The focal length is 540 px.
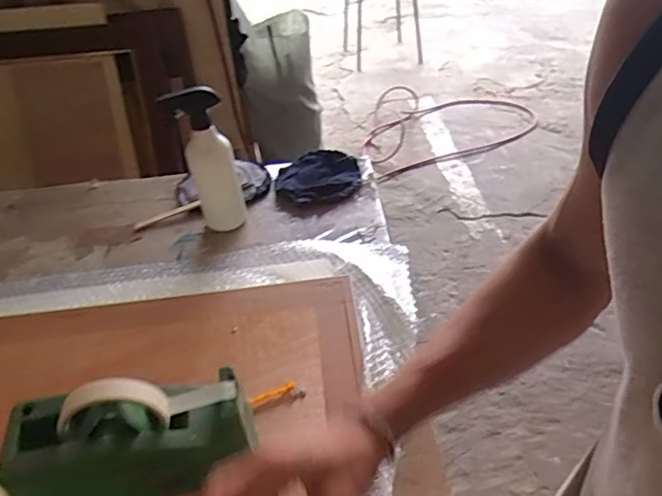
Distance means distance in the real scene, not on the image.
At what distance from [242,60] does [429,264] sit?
1011mm

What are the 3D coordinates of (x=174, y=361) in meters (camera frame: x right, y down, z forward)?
(-0.184, 0.134, 0.647)

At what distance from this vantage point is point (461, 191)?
2.417 meters

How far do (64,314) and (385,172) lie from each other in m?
1.960

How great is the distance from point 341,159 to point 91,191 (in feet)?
1.584

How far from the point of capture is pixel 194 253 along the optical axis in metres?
0.876

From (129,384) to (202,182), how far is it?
45.8 cm

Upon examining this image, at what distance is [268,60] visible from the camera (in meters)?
2.060

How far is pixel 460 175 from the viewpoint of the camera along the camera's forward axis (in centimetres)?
252.2

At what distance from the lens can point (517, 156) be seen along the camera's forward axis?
2.567m

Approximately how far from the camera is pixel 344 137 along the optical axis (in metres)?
2.908

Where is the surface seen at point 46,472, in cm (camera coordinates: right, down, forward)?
(-23.8, 18.7, 46.5)

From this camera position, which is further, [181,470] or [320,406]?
[320,406]

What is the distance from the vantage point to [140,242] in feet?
3.000

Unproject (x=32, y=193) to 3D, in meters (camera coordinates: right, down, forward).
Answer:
(-0.587, -0.108, 1.079)

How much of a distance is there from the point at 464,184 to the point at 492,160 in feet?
0.816

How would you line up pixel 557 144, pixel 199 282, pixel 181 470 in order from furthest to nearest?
pixel 557 144
pixel 199 282
pixel 181 470

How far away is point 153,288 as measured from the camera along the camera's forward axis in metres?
0.805

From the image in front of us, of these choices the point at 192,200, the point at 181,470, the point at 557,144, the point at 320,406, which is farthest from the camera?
the point at 557,144

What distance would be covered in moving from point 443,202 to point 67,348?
1894mm

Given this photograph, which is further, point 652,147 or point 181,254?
point 181,254

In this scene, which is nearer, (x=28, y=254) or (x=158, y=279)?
(x=158, y=279)

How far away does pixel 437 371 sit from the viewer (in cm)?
39.4
